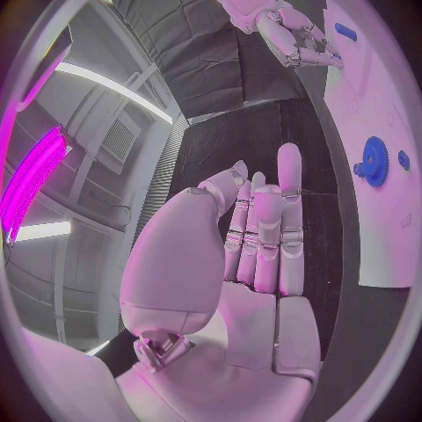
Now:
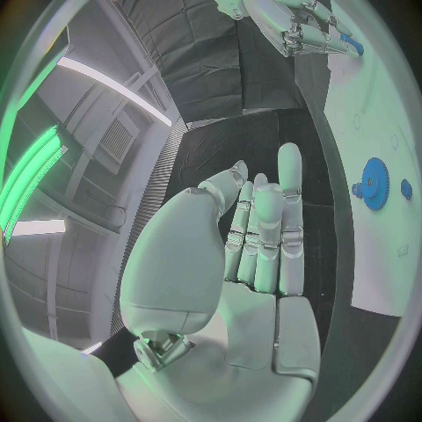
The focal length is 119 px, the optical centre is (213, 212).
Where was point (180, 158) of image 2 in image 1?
[183, 154]
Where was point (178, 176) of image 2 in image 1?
[182, 171]
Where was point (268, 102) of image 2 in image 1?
[269, 93]
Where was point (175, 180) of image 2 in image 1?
[178, 176]
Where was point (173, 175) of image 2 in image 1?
[176, 171]
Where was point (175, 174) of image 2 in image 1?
[178, 170]
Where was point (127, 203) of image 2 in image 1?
[132, 202]
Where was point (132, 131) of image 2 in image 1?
[133, 130]
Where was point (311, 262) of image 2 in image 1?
[317, 250]
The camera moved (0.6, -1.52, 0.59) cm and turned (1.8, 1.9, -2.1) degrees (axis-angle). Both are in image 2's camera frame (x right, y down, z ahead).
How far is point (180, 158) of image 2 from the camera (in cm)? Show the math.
Match in image 1: (183, 154)
Lens distortion: too large to triangulate
Depth by eye ≈ 119.7 cm
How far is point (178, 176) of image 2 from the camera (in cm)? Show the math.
Match in image 1: (182, 171)
Lens distortion: too large to triangulate
Depth by eye ≈ 111.9 cm
